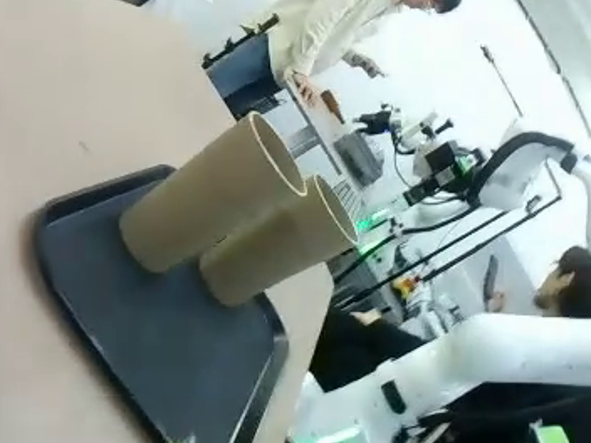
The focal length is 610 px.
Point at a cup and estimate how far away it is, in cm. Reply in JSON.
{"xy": [240, 177], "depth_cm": 48.1}
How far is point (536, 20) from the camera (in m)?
3.613
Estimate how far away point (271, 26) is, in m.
2.256
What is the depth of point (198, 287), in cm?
60.7
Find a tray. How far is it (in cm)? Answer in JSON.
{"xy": [192, 361], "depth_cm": 51.6}
